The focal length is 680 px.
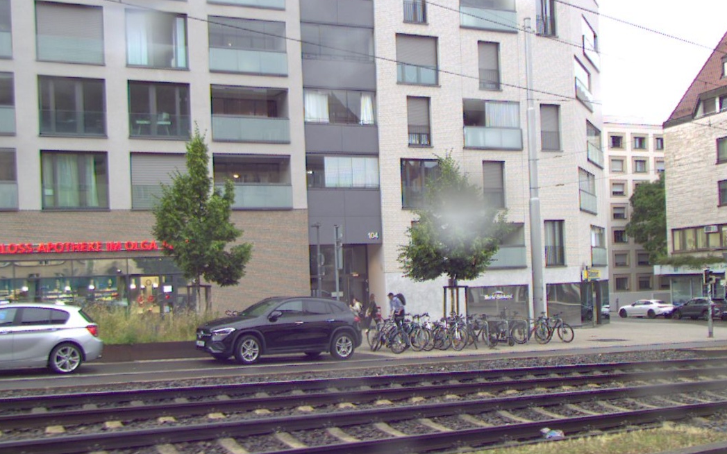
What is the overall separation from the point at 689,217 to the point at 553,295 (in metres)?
18.2

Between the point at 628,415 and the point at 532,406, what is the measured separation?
1.30 metres

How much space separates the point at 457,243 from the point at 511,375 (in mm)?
12682

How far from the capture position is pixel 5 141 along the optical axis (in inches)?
1036

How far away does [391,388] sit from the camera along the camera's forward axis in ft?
33.8

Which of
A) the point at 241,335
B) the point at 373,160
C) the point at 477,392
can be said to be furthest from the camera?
the point at 373,160

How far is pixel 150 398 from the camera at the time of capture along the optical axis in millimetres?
9818

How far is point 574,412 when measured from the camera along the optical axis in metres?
9.21

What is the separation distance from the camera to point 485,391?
1023cm

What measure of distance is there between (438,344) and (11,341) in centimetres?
1250

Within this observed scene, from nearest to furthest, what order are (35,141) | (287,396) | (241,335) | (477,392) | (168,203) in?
(287,396), (477,392), (241,335), (168,203), (35,141)

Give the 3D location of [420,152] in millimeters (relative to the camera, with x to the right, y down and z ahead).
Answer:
(2657, -3384, 33176)

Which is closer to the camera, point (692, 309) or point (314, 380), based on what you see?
point (314, 380)

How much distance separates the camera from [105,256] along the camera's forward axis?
2741cm

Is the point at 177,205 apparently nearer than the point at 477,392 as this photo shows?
No

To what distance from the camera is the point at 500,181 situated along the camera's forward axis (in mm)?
34946

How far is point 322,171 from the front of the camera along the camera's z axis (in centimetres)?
3150

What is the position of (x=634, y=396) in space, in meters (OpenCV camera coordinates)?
(4.07, 2.47, 10.33)

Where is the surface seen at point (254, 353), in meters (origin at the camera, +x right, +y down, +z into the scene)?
(-2.66, 2.95, 16.29)

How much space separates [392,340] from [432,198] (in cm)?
654

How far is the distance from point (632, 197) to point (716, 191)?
86.5 feet

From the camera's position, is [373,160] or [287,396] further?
[373,160]

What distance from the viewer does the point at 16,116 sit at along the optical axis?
26.6 metres
